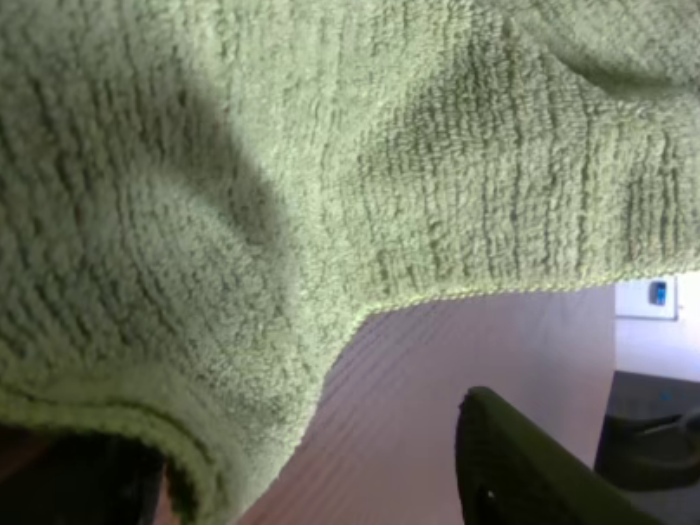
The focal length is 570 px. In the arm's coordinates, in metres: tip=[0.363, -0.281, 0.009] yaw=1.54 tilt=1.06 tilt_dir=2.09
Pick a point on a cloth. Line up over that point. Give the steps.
Cloth: at (165, 132)
Spot straight below the gripper: (229, 397)
Error right in the image ~ -0.014 m
Error up in the image ~ 0.047 m
Image right, in the arm's axes = (cos(yaw), sin(yaw)) = (cos(1.54), sin(1.54)) = (0.031, 1.000)
Image up, in the arm's axes = (-sin(yaw), cos(yaw)) = (-1.000, 0.031)
Move = error right * image right + error up * image up = -0.014 * (0.031, 1.000) + 0.047 * (-1.000, 0.031) = (-0.047, -0.013) m
Goal = tip + move = (0.363, -0.281) + (-0.047, -0.013) = (0.316, -0.294) m
Length of the move = sqrt((-0.047)**2 + (-0.013)**2) = 0.049 m
Lined up before the move (within 0.02 m)? 0.049 >= 0.02, so no
